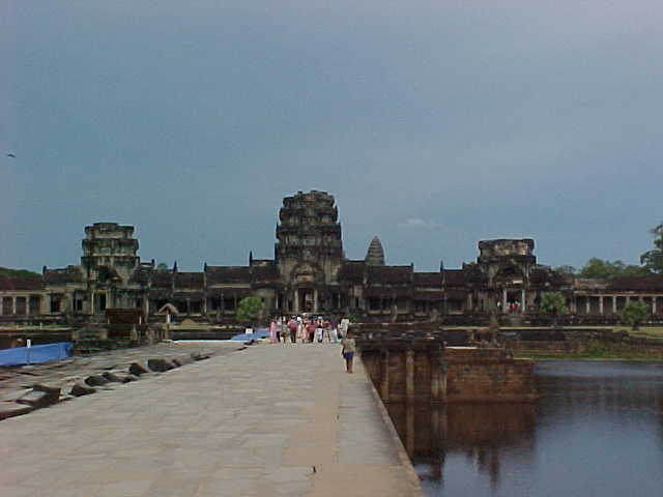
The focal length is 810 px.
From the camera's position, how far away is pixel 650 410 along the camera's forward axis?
40.8 meters

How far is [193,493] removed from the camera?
8867 mm

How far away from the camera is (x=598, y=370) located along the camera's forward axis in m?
59.0

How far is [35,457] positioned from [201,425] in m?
3.38

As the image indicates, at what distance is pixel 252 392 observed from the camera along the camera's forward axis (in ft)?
60.3

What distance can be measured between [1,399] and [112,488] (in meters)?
8.34

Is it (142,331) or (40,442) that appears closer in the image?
(40,442)

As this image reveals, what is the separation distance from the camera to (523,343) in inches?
2697

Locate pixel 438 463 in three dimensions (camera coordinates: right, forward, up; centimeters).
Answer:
(401, 3030, -803)

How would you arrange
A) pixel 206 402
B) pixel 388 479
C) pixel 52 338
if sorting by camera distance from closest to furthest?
pixel 388 479, pixel 206 402, pixel 52 338

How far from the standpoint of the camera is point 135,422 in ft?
45.6

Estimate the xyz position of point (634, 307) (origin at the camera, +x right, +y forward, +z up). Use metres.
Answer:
(27.97, 74.81, -5.40)

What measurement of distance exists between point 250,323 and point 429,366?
3089 cm

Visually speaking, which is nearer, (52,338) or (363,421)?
(363,421)

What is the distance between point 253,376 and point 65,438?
10453 millimetres

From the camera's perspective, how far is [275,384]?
20219 millimetres

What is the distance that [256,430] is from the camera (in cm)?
1307

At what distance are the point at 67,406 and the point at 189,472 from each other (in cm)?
712

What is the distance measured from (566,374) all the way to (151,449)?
48529 mm

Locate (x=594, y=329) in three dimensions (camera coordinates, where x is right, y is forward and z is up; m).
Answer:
(23.08, 71.25, -7.15)

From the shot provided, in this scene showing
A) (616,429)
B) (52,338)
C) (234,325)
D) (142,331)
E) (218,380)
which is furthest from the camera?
(234,325)

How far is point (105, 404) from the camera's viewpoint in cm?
1648

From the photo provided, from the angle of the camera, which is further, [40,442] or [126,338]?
[126,338]
